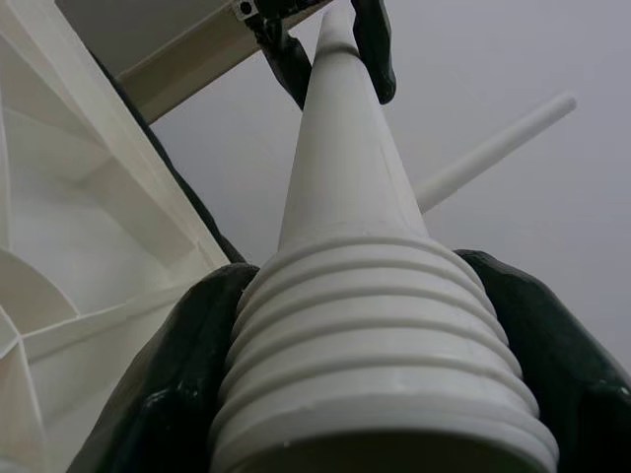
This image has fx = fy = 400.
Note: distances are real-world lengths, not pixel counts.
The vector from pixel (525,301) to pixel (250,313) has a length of 0.05m.
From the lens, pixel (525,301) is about 0.07m away.
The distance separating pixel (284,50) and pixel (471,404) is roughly 0.20m.
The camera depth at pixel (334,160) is 0.09m.
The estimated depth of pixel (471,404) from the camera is 0.06m.
